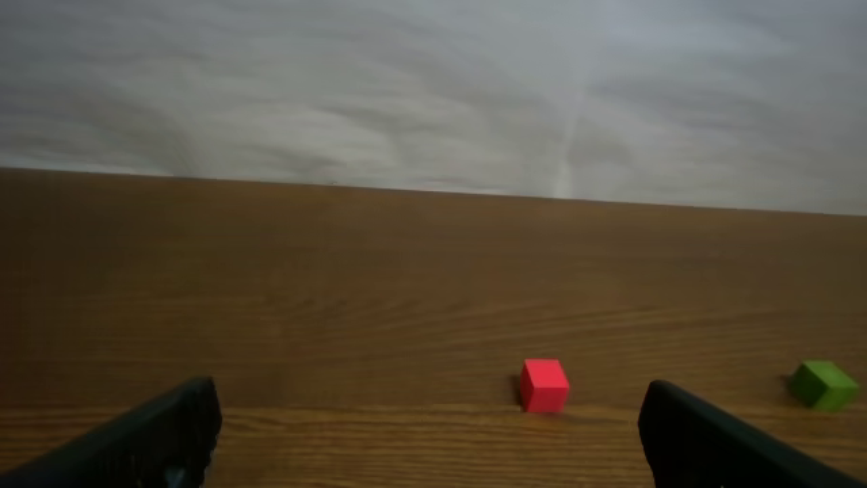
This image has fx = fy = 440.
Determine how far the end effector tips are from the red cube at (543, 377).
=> 23.6cm
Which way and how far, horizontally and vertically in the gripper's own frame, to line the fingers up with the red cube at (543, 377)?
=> 7.9cm to the right, 14.7cm down
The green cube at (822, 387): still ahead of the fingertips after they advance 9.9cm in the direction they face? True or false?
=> true
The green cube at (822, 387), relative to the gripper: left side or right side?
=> right
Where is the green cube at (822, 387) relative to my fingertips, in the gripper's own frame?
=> 30.0cm to the right, 17.1cm down, 18.9cm forward
